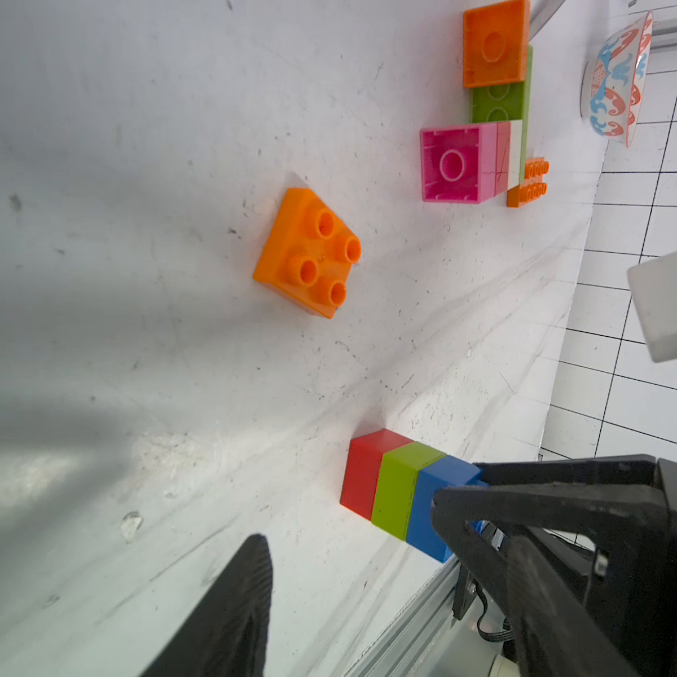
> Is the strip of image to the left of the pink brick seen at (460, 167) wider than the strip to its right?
yes
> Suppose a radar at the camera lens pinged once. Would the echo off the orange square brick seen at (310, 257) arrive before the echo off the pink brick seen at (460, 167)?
yes
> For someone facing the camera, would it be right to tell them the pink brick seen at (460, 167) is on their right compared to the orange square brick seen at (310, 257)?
no
